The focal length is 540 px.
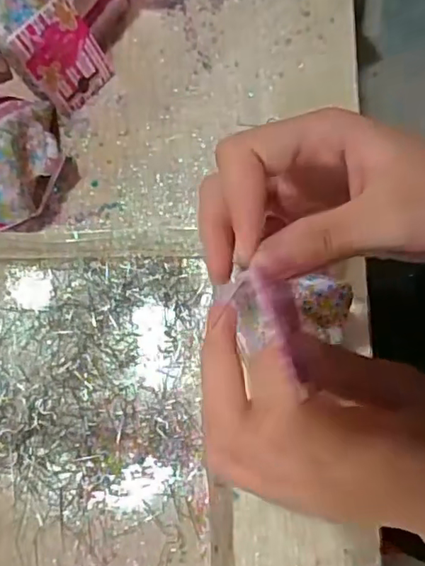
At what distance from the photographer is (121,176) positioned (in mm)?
352

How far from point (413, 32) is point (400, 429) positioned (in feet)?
3.894

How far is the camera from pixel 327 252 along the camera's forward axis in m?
0.201

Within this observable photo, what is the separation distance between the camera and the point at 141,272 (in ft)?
1.089

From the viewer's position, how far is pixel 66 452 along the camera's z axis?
0.992 ft

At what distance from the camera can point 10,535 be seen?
0.294 meters

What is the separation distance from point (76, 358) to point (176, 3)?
0.816 feet

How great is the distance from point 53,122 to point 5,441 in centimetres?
20.2

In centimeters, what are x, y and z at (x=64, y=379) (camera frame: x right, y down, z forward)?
(-8.5, 5.8, 31.6)

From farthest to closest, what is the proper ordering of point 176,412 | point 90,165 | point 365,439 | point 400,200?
point 90,165
point 176,412
point 400,200
point 365,439

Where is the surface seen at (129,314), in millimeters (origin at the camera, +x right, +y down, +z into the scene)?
(-48, 20, 325)

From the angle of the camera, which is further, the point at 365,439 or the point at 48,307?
the point at 48,307

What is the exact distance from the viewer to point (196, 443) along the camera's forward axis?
298mm

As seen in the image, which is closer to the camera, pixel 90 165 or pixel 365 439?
pixel 365 439

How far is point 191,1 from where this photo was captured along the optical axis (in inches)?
14.98

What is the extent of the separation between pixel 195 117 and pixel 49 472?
0.774 feet

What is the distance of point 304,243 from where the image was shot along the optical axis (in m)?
0.200

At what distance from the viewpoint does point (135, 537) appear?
0.944 feet

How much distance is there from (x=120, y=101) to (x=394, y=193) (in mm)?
221

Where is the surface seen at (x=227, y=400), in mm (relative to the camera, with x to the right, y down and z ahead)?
(6, 42, 186)

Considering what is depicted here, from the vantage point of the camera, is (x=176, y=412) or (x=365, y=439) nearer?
(x=365, y=439)

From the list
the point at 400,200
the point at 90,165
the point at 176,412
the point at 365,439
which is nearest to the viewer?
the point at 365,439

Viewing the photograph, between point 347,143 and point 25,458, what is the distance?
23.8cm
